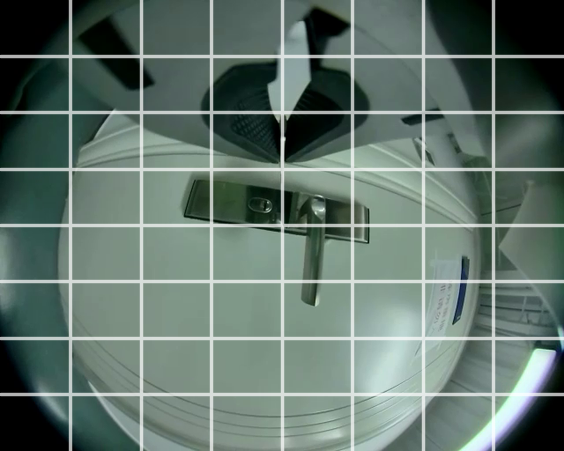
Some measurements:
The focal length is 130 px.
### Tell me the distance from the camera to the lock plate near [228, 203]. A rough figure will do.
approx. 20 cm

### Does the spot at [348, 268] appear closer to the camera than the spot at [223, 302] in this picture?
no

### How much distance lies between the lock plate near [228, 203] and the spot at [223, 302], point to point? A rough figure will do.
approx. 16 cm

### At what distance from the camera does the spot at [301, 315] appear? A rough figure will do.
approx. 19 cm

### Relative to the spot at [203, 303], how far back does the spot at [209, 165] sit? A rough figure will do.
approx. 4 cm

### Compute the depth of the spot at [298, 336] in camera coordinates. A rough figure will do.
approx. 18 cm

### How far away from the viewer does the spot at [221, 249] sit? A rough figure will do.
approx. 19 cm

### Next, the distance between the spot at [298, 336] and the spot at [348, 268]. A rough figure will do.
approx. 14 cm

